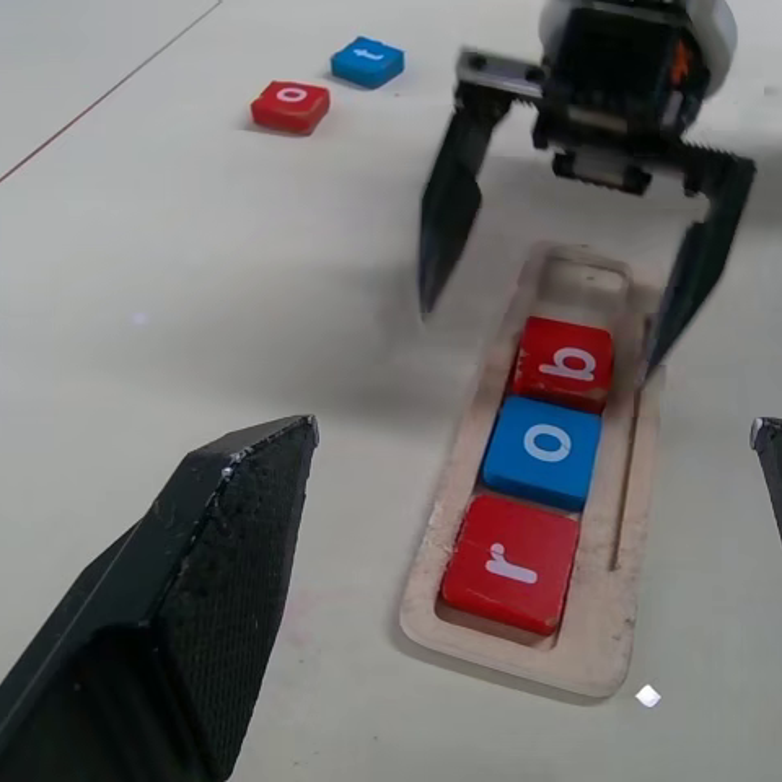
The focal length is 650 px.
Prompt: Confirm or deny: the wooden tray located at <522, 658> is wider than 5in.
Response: no

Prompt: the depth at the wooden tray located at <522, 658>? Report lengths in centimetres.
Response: 16

